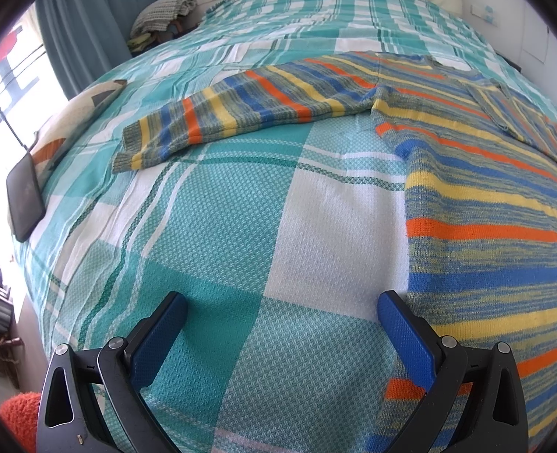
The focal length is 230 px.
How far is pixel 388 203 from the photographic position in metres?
0.111

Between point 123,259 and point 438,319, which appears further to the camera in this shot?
point 123,259

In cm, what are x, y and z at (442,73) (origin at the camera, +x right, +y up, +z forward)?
(23.1, 21.8, 20.1)

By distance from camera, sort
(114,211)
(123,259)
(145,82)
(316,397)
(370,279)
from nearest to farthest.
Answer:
(316,397) → (370,279) → (123,259) → (114,211) → (145,82)

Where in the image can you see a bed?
[218, 220]

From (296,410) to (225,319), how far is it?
52mm

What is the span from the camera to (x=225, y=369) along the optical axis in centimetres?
8.3

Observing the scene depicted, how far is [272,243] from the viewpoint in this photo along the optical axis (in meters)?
0.111

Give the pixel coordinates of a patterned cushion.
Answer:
(78, 113)

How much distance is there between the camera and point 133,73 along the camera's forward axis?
441 mm

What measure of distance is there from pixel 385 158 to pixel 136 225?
17.1 cm

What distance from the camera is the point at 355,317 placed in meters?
0.086

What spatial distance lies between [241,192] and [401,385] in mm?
129

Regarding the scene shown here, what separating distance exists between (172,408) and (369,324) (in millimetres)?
100

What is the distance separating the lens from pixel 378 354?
0.247ft

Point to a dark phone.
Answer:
[25,198]

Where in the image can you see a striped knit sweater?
(487,213)

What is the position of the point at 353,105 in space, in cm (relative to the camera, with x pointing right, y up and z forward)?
(6.2, 10.0, 16.3)

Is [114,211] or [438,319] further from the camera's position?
[114,211]

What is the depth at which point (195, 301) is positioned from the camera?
10.1 centimetres

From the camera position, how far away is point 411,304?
82 millimetres
